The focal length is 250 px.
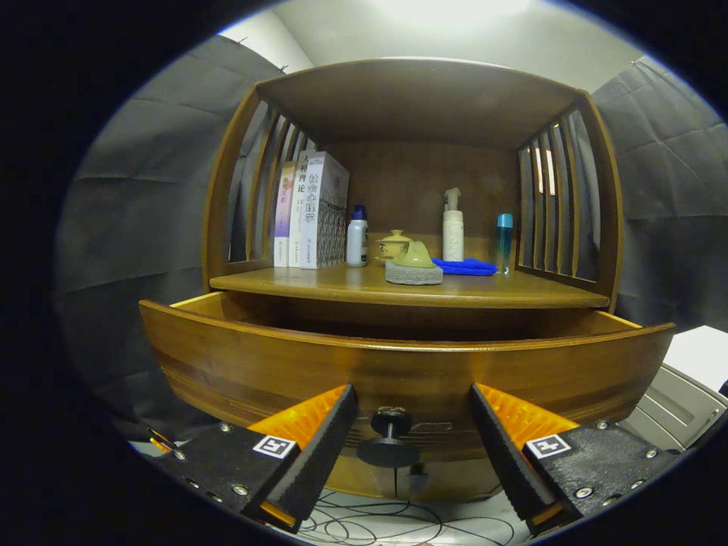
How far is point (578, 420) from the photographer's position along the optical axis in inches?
4.39

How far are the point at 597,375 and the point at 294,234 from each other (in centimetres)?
49.8

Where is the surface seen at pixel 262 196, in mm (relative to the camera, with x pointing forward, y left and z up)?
(408, 192, 159)

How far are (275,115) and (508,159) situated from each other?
55.7 centimetres

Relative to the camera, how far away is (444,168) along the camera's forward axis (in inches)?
21.21

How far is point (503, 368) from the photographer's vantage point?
122 millimetres

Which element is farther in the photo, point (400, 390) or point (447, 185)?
point (447, 185)

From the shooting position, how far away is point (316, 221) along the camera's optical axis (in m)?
0.43

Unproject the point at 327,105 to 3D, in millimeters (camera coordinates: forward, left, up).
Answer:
(375, 94, 374)

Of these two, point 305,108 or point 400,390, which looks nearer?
point 400,390

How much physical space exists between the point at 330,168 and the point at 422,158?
0.25 meters

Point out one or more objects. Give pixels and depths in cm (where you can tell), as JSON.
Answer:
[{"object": "blue cloth", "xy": [466, 266], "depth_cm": 40.5}, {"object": "countertop stand books", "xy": [310, 212], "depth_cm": 42.8}, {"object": "small yellow-green teapot", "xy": [396, 244]}, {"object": "blue cap", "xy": [359, 214], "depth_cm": 47.9}, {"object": "slim blue bottle", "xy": [503, 241], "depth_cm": 44.8}, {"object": "pump bottle", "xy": [453, 226], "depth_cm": 47.4}]

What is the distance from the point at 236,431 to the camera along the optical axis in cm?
7.0

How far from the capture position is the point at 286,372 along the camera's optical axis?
150 millimetres

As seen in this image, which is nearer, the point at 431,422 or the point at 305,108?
the point at 431,422

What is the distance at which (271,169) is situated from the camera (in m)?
0.41

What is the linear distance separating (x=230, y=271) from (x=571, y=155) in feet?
1.95

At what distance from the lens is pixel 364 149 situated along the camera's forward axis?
573mm
